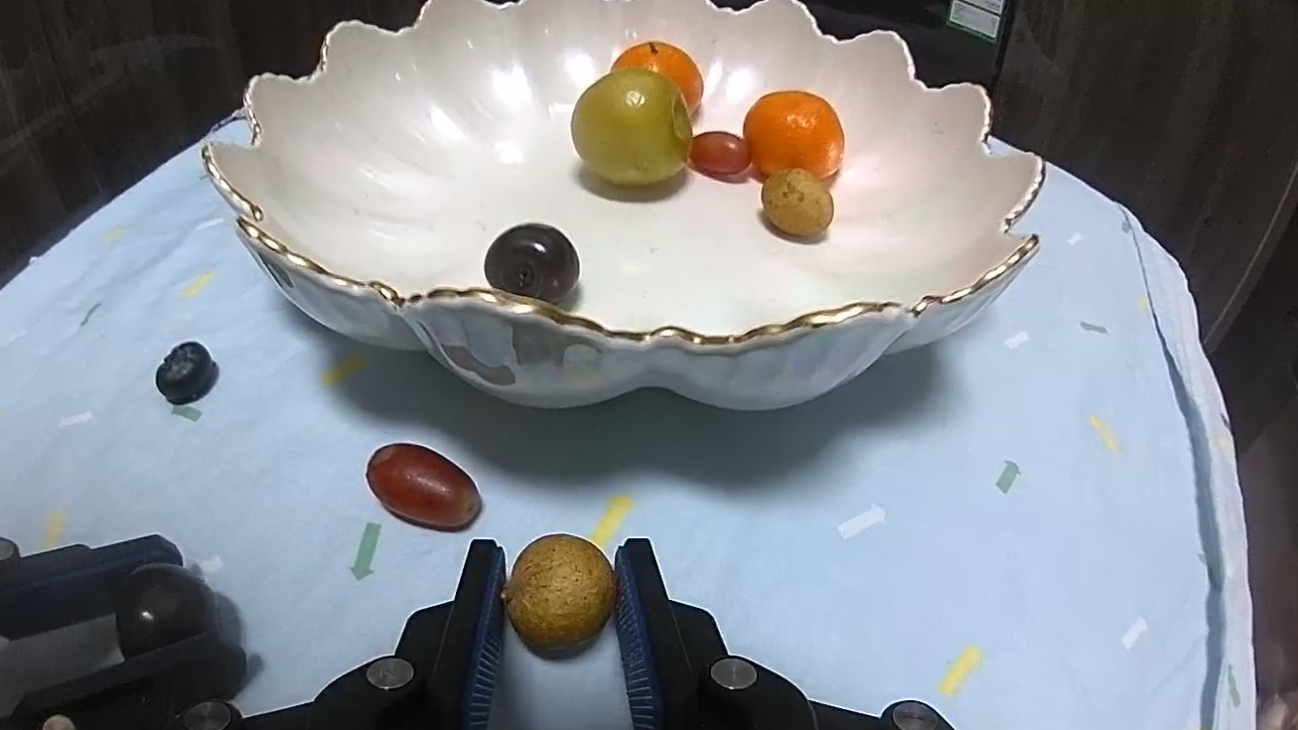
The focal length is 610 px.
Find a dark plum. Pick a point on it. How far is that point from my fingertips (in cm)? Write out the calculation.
Where the fingertips would meet: at (563, 561), depth ~ 12.9 cm
Dark plum: at (532, 262), depth ~ 17.6 cm
Forward = object depth - fingertip depth = 17.6 - 12.9 = 4.7 cm
Right of the fingertips ~ -0.9 cm
Down from the fingertips ~ -7.5 cm
Distance = sqrt(forward**2 + right**2 + down**2) = sqrt(4.7**2 + (-0.9)**2 + (-7.5)**2) = 8.9 cm
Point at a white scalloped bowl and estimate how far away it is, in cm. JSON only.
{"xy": [649, 374], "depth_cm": 11.7}
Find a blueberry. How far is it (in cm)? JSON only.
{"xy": [185, 371], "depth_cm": 17.5}
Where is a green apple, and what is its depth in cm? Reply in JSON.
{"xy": [632, 126], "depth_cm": 20.5}
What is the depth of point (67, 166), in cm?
35.6
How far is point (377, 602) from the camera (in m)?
0.133
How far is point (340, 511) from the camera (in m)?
0.150
